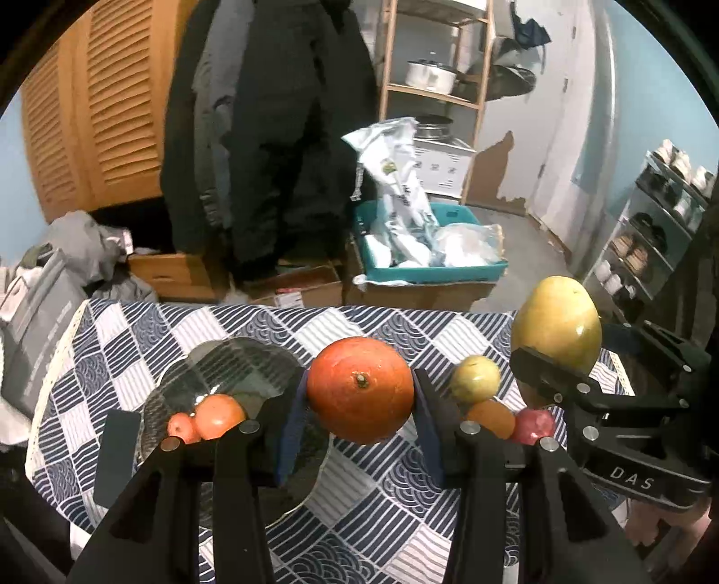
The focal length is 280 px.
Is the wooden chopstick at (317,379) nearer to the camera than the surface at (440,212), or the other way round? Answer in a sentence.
No wooden chopstick in view, so I can't say.
What's the distance to the small orange fruit at (219,416) from the camera position (centimetres)? Answer in a sentence.
The camera is separated from the small orange fruit at (219,416) by 26.0 cm.
Is a yellow-green fruit in the frame? Write 1 for yes and 0 for no.
1
How far from the camera would you say the blue-and-white checked cloth at (382,508) is (centimetres)? Answer in a sentence.
From the lens, the blue-and-white checked cloth at (382,508) is about 23.1 cm away.
